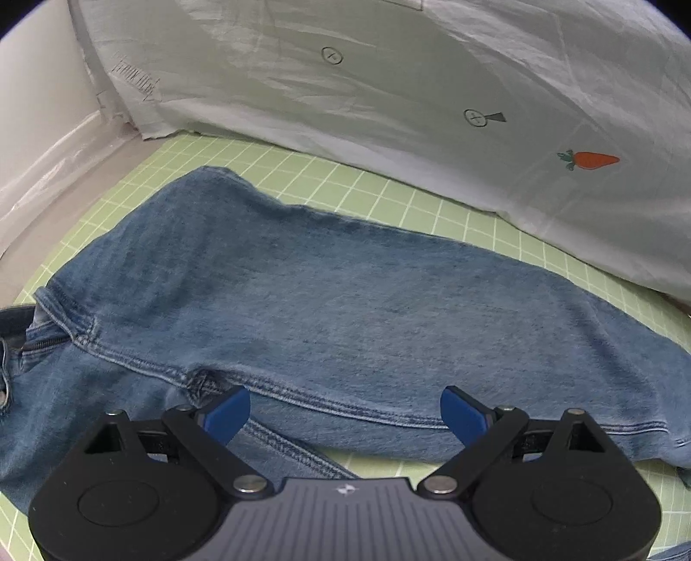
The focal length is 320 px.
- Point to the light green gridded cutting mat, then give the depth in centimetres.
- (389,194), 38cm
